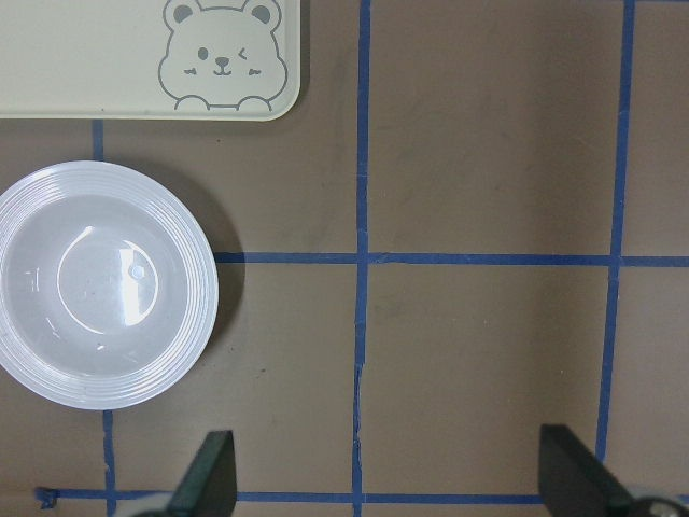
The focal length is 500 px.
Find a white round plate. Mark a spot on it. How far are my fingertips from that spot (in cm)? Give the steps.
Where the fingertips would meet: at (384, 442), depth ≈ 16.0 cm
White round plate: at (109, 275), depth ≈ 46.3 cm
Forward = object depth - fingertip depth = 46.3 - 16.0 = 30.3 cm
Right of the fingertips ≈ -23.6 cm
Down from the fingertips ≈ -4.1 cm
Distance = sqrt(forward^2 + right^2 + down^2) = sqrt(30.3^2 + (-23.6)^2 + (-4.1)^2) = 38.6 cm
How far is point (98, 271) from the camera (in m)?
0.463
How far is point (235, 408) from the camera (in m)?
0.481
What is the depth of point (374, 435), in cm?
48.5
